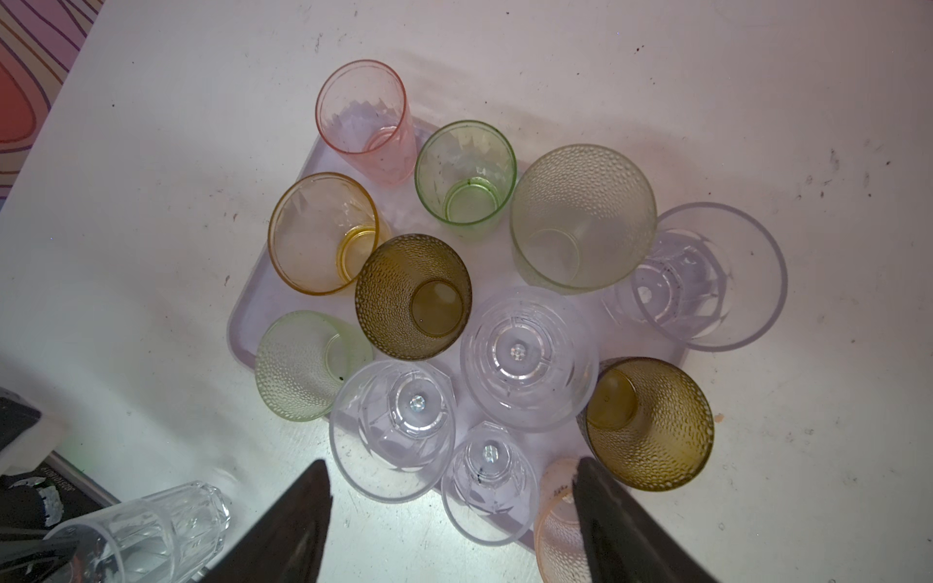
How far does the hand need to go straight ahead to be even with the tray at (267, 300)? (Unit: centimetres)
=> 23.1
how much left or right till im lined up with the tray at (267, 300)
(Unit: centimetres)
=> 19.0 to the left
